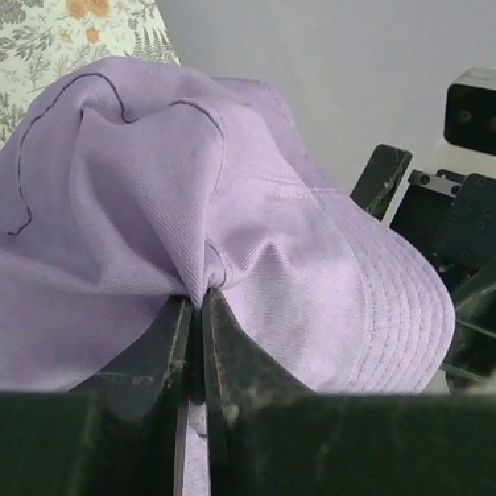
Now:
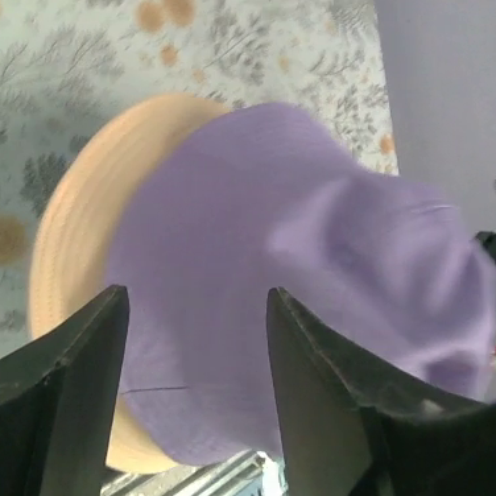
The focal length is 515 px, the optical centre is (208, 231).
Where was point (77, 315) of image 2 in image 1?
on the gripper
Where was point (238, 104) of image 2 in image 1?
hidden
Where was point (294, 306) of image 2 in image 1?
on the gripper
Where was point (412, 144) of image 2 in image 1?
hidden
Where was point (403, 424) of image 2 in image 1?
on the gripper
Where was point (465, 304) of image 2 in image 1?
moved
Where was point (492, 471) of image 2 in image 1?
on the gripper
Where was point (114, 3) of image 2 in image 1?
out of view
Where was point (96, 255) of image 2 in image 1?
out of view
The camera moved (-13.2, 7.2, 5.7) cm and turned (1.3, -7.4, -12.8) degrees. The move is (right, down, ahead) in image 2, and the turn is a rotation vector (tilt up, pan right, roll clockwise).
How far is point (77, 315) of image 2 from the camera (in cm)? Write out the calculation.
Same point in image 1: it moves with the camera, so can't triangulate
Depth by eye: about 11.7 cm
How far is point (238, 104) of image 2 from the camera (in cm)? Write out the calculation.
Same point in image 1: hidden, so can't triangulate
Depth by eye: about 55.9 cm
